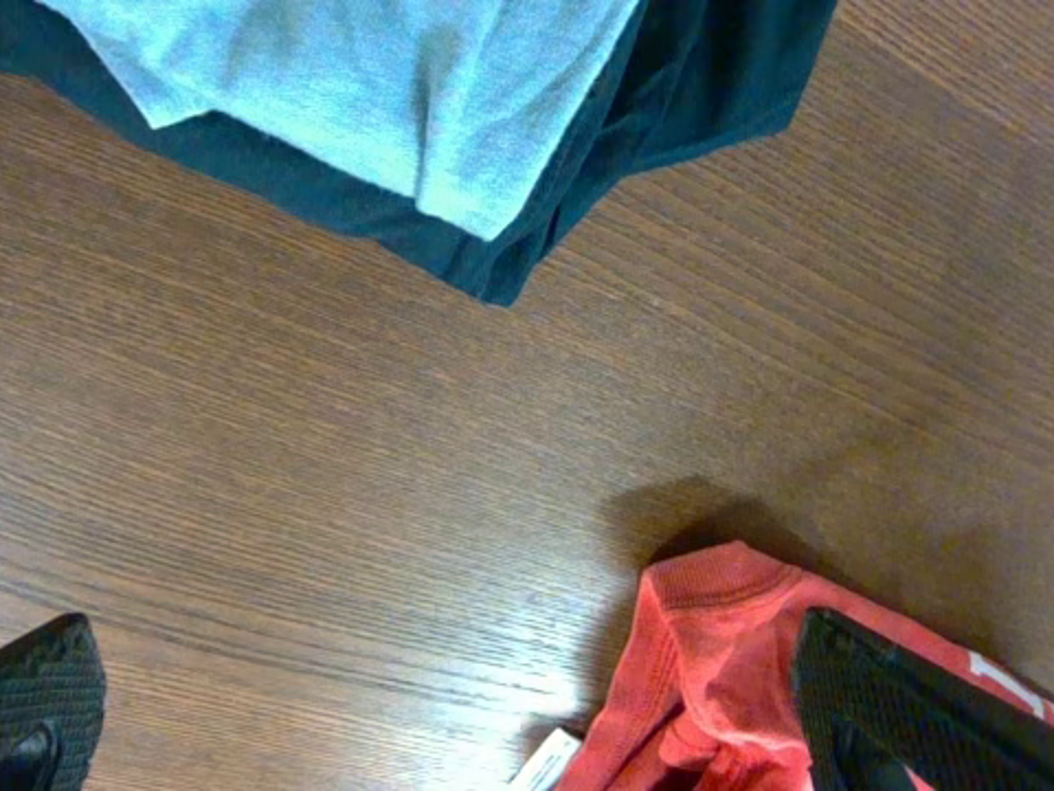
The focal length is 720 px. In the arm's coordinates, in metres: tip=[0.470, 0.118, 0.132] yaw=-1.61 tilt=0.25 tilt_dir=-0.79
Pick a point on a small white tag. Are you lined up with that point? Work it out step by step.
Small white tag: at (550, 759)
Where the gripper would land: (376, 387)
Offset right in the image ≈ 0.067 m
Offset up in the image ≈ -0.156 m
Image right, in the arm's axes = (cos(yaw), sin(yaw)) = (cos(-1.61), sin(-1.61)) = (-0.039, -0.999)
Image up, in the arm's axes = (-sin(yaw), cos(yaw)) = (0.999, -0.039)
Move = offset right × image right + offset up × image up = 0.067 × (-0.039, -0.999) + (-0.156) × (0.999, -0.039) = (-0.158, -0.061) m
New position = tip + move = (0.470, 0.118) + (-0.158, -0.061) = (0.312, 0.057) m
Length of the move = √((-0.158)² + (-0.061)²) = 0.169 m
Lined up (within 0.02 m)? 0.169 ≥ 0.02, so no
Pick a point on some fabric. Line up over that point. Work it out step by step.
Fabric: at (697, 728)
Where the gripper would land: (376, 387)
Offset right in the image ≈ 0.112 m
Offset up in the image ≈ -0.125 m
Image right, in the arm's axes = (cos(yaw), sin(yaw)) = (cos(-1.61), sin(-1.61)) = (-0.039, -0.999)
Image up, in the arm's axes = (-sin(yaw), cos(yaw)) = (0.999, -0.039)
Move = offset right × image right + offset up × image up = 0.112 × (-0.039, -0.999) + (-0.125) × (0.999, -0.039) = (-0.129, -0.107) m
New position = tip + move = (0.470, 0.118) + (-0.129, -0.107) = (0.341, 0.011) m
Length of the move = √((-0.129)² + (-0.107)²) = 0.168 m
Lined up before moving (within 0.02 m)? 0.168 ≥ 0.02, so no
